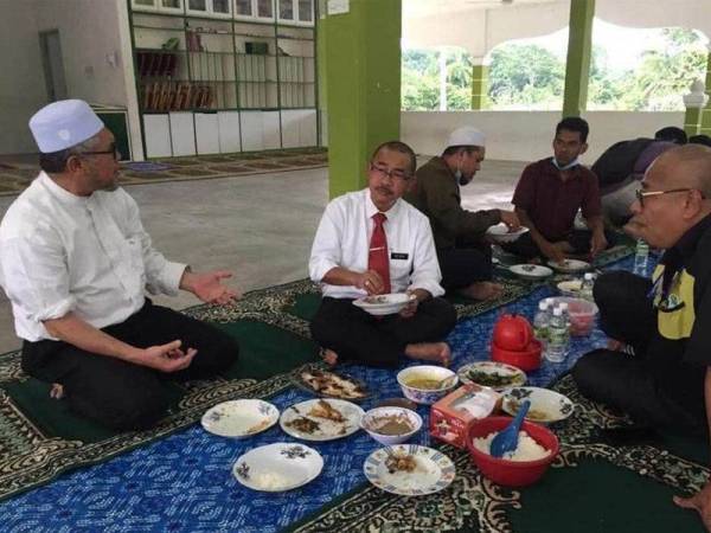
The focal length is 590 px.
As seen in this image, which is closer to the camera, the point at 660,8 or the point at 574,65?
the point at 574,65

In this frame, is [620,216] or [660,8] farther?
[660,8]

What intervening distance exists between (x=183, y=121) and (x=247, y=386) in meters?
8.83

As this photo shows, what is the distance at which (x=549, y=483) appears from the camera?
1583 millimetres

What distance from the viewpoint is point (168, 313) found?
2.25 m

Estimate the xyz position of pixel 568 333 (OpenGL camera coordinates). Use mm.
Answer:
(858, -270, -2398)

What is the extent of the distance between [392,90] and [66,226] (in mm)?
2066

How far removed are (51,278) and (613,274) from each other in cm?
201

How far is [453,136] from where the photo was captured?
2982 mm

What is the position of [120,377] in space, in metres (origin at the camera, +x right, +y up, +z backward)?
(-0.72, -0.34, -1.82)

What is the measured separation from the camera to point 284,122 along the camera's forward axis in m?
11.6

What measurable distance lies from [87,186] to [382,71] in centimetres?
190

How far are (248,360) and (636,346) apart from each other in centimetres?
149

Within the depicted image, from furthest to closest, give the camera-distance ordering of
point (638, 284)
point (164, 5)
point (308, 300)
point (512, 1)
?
point (512, 1) > point (164, 5) > point (308, 300) > point (638, 284)

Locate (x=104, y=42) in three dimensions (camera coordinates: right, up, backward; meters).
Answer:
(-3.93, 3.52, -9.34)

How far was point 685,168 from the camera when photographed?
1.51m

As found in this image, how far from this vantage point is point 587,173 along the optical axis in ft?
11.6

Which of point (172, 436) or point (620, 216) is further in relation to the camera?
point (620, 216)

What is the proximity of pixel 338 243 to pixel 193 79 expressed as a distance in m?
8.75

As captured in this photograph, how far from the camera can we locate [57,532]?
141cm

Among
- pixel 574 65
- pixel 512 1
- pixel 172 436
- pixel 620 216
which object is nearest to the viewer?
pixel 172 436

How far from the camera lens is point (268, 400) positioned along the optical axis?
80.9 inches

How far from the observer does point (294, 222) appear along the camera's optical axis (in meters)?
5.27
